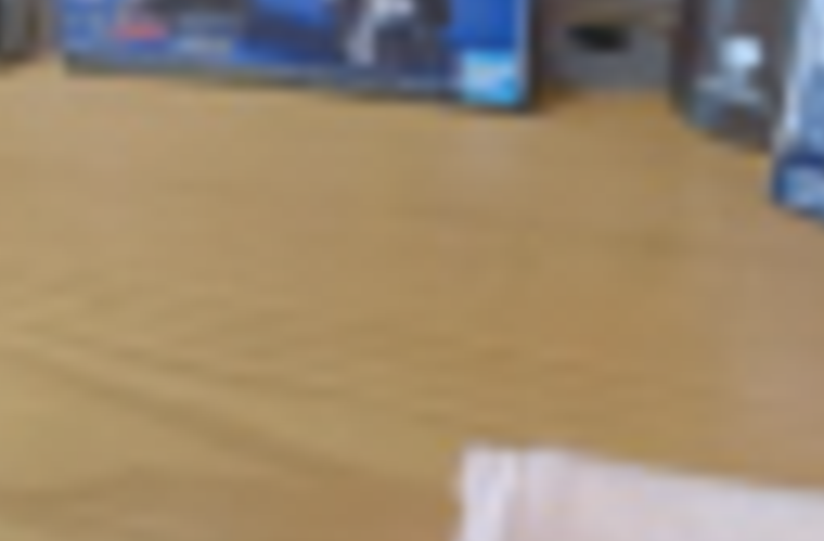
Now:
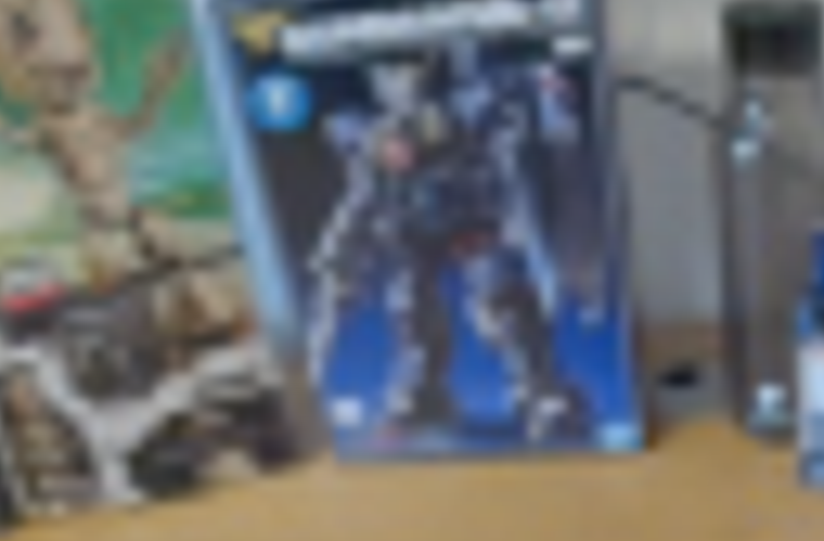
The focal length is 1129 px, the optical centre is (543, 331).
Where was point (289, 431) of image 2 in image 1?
[3, 2]
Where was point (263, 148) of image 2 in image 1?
out of view
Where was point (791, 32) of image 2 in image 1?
out of view
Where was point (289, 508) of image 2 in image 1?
out of view
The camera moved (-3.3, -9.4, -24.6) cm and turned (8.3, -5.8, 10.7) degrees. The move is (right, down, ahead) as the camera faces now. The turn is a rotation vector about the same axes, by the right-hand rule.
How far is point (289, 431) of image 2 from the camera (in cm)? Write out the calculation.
Same point in image 1: (3, 2)
Lens distortion: too large to triangulate
Estimated depth ≈ 68.7 cm
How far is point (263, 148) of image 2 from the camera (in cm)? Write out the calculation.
Same point in image 1: out of view, so can't triangulate
Estimated depth ≈ 57.3 cm
